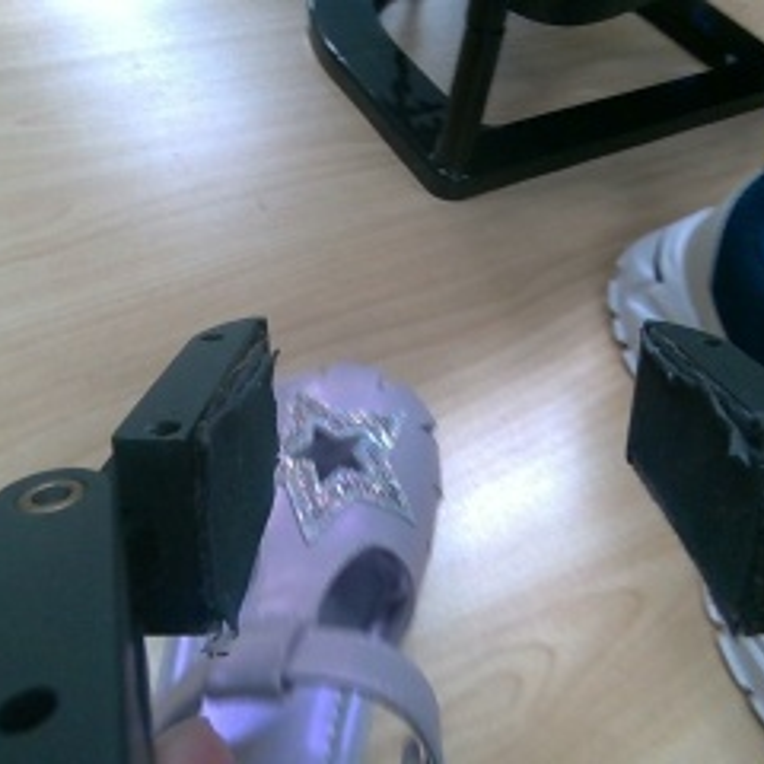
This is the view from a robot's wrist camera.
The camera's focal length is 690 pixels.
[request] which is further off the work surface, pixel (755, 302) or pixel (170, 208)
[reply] Pixel (755, 302).
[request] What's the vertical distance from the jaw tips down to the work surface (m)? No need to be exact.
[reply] 0.12 m.
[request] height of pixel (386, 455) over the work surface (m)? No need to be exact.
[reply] 0.05 m.
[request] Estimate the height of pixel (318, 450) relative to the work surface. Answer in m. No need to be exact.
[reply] 0.05 m.
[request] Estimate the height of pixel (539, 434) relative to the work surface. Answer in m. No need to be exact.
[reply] 0.00 m.
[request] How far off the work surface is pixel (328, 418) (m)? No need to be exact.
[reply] 0.05 m.
